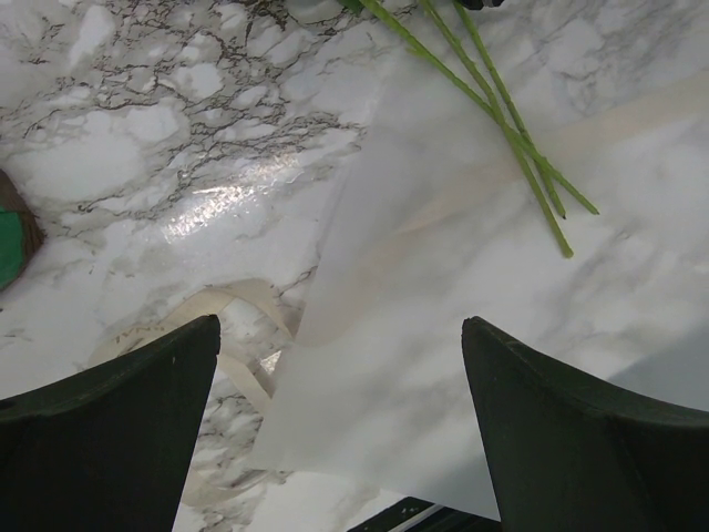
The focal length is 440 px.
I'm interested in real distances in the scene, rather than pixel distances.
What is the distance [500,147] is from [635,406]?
0.278 meters

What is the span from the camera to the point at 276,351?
1.078 ft

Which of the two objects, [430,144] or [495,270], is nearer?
[430,144]

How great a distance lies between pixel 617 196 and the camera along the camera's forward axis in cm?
33.9

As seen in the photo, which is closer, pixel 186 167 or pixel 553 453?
pixel 553 453

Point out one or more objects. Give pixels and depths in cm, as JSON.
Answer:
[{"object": "paper sheet", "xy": [443, 334], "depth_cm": 34.2}]

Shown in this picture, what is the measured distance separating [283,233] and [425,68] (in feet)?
0.506

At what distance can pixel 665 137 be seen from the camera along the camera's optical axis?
1.099 ft

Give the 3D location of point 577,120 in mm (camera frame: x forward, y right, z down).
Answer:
(324, 166, -114)

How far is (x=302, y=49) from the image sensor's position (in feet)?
0.955

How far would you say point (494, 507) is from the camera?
0.379 metres

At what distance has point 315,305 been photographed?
325 millimetres

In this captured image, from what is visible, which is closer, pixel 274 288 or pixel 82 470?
pixel 82 470

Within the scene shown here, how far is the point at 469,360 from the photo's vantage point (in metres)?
0.143

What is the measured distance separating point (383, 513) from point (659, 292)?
0.982 feet

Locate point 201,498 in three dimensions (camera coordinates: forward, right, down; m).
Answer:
(0.343, -0.125, 0.181)

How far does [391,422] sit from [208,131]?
0.260 metres

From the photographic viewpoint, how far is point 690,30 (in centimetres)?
32.2
